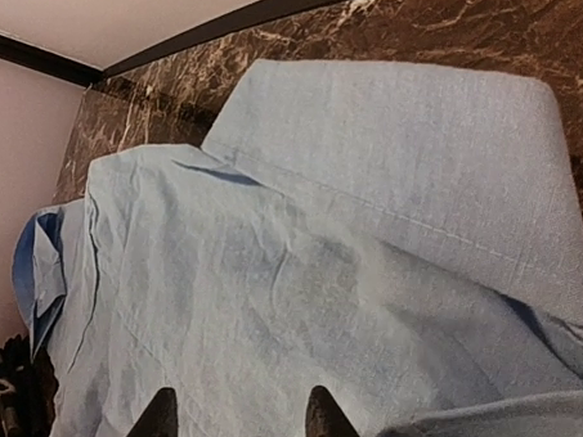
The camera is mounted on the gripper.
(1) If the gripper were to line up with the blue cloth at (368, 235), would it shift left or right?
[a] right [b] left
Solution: a
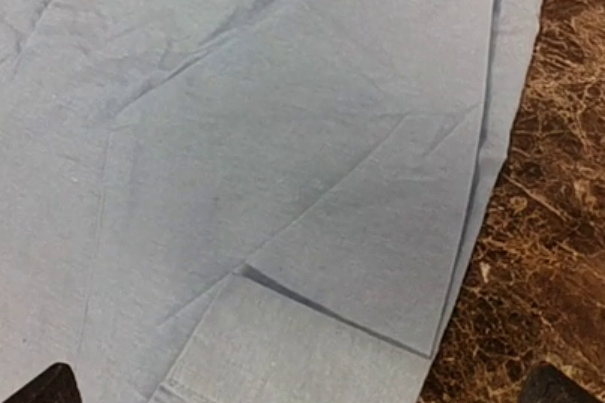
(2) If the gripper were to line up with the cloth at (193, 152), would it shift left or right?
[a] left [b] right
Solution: a
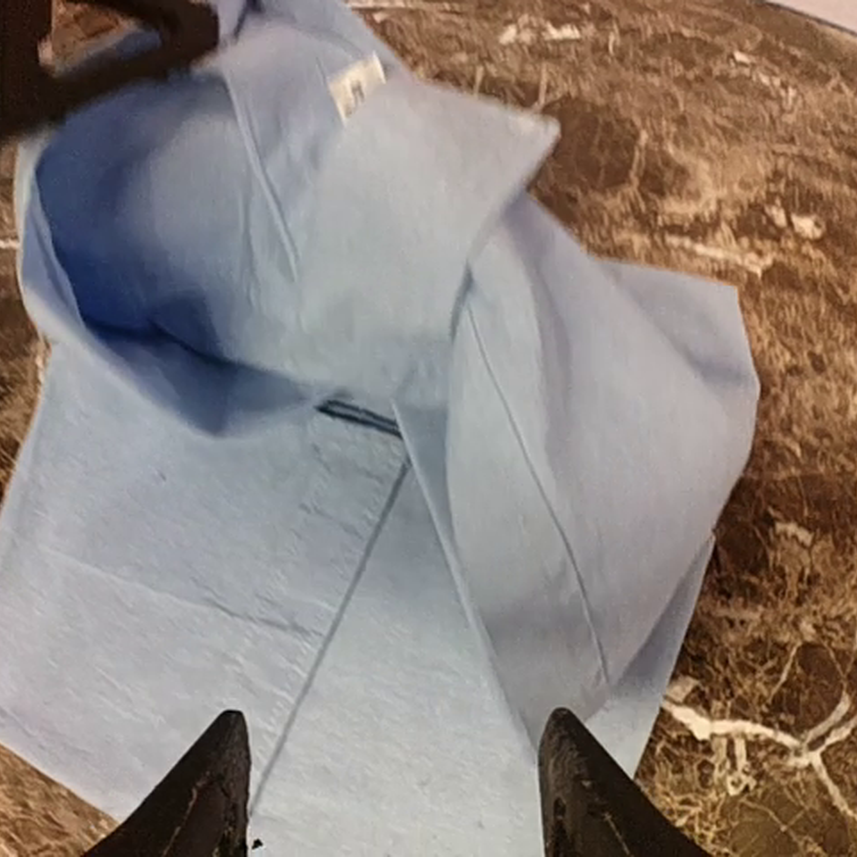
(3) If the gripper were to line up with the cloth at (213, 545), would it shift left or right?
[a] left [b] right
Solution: a
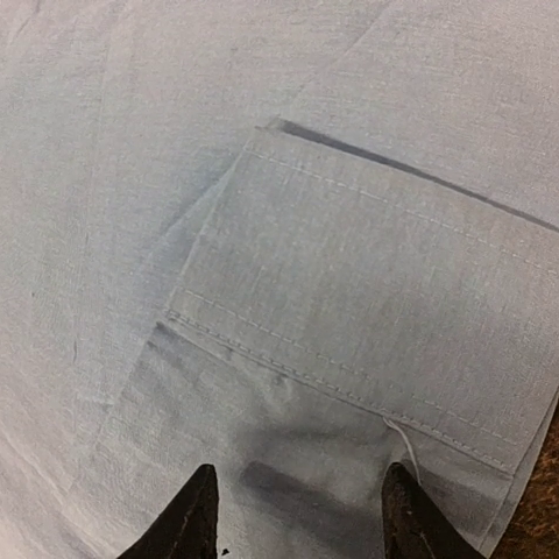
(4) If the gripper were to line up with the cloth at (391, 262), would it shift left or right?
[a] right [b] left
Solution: a
